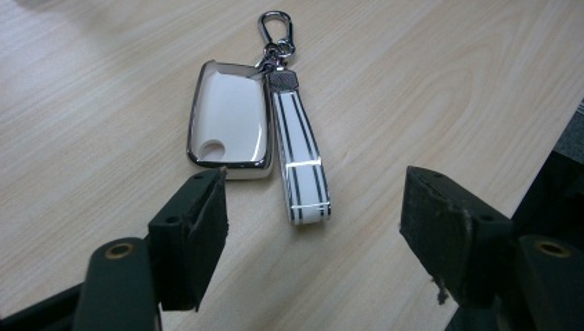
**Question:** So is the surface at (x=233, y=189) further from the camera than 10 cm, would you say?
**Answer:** yes

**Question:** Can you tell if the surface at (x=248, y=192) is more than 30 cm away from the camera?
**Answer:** no

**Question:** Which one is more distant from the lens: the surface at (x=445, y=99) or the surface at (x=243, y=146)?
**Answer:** surface at (x=445, y=99)

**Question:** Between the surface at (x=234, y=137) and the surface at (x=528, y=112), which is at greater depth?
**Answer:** surface at (x=528, y=112)

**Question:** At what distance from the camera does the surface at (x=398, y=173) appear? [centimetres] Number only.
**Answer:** 15.3

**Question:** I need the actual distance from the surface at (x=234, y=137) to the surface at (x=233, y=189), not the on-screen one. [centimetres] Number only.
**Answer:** 2.5

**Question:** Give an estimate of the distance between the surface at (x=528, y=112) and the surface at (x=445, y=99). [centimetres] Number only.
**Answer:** 4.8

